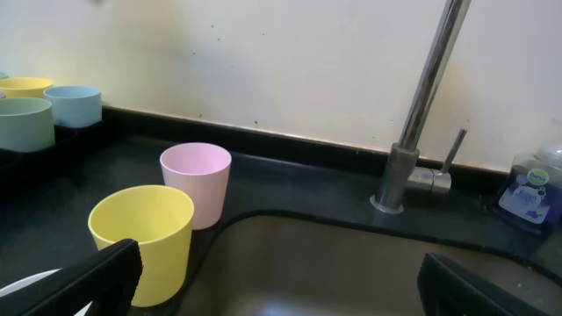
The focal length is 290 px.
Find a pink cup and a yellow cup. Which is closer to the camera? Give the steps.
Pink cup: at (194, 161), depth ≈ 34.0 cm
Yellow cup: at (145, 213), depth ≈ 26.1 cm
Depths: 26.1 < 34.0
Closer: yellow cup
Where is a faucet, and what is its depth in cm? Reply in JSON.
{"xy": [405, 175], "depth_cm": 38.7}
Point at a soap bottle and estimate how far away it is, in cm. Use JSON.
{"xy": [528, 202], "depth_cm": 41.9}
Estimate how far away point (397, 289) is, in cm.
40.5
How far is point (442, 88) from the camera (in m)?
0.453
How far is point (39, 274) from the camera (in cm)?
25.1
